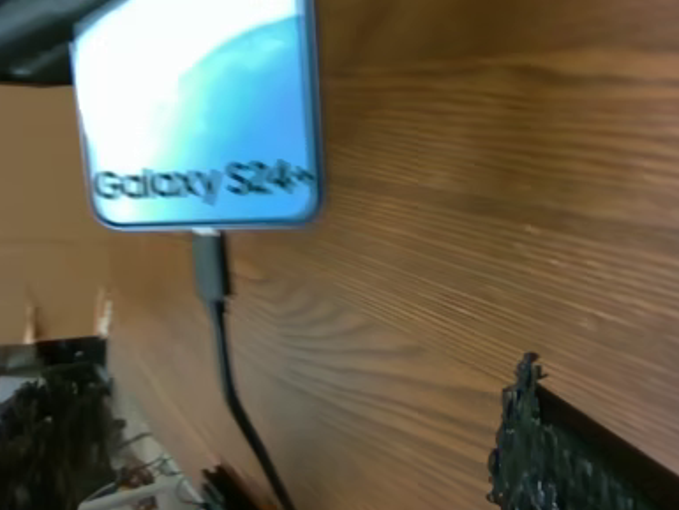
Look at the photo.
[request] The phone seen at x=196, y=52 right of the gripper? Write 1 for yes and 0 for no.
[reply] 0
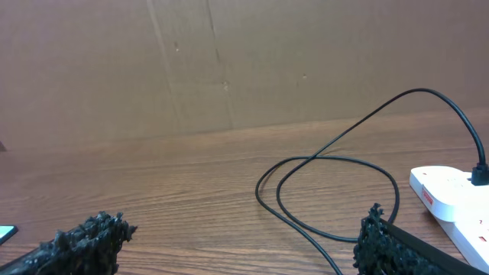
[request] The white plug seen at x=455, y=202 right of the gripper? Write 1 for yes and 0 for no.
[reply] 1
